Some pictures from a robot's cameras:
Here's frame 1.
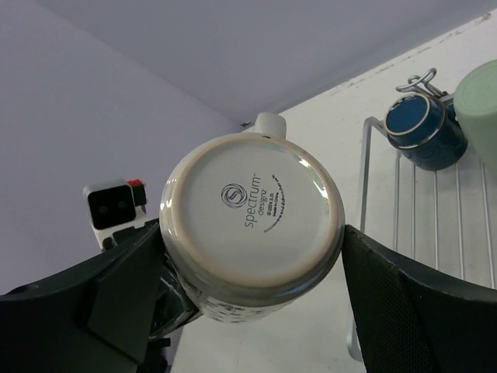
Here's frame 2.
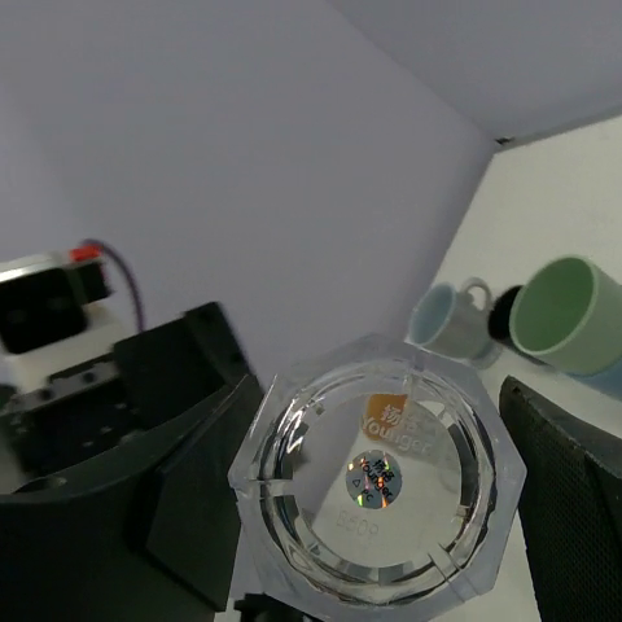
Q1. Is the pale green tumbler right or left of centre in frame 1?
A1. right

